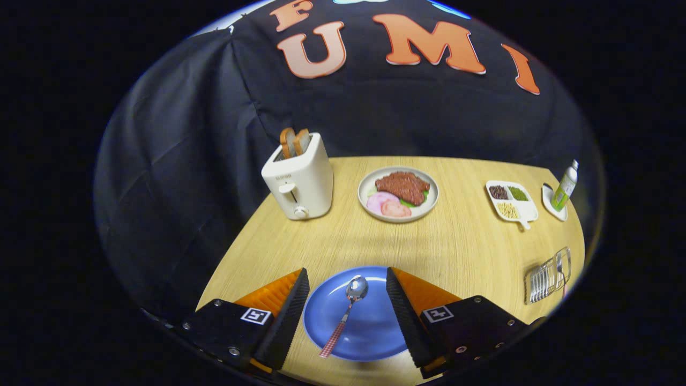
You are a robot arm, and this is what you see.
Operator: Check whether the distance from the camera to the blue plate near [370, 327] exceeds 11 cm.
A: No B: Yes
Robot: B
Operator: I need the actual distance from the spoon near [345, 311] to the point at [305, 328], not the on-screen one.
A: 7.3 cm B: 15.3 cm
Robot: A
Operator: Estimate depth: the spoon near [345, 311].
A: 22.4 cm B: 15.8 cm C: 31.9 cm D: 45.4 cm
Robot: A
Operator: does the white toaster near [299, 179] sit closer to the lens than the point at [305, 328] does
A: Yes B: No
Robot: B
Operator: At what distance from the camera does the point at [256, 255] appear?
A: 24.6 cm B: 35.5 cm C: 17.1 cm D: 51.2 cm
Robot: B
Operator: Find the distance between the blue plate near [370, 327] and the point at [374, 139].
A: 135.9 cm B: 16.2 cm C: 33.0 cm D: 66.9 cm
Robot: D
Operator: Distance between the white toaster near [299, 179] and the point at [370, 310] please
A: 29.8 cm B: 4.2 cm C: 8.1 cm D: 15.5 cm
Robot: A
